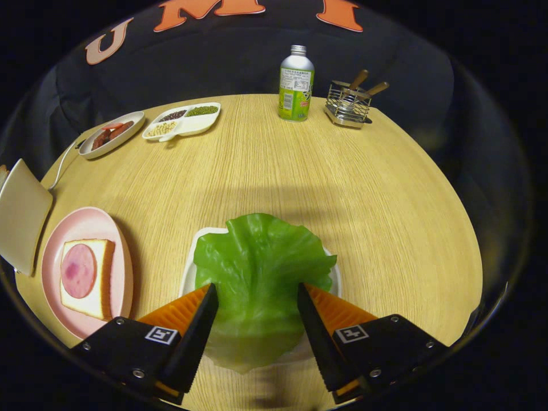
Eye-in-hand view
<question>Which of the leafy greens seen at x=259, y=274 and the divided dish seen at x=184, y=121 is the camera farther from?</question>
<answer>the divided dish</answer>
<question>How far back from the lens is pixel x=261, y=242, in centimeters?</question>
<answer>15.1 centimeters</answer>
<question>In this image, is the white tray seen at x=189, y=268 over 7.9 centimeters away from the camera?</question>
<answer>yes</answer>
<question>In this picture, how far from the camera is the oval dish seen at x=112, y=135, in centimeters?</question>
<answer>30.4 centimeters</answer>
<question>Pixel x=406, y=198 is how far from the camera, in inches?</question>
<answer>9.1 inches</answer>
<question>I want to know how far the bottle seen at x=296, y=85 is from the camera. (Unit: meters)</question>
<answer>0.262 meters</answer>
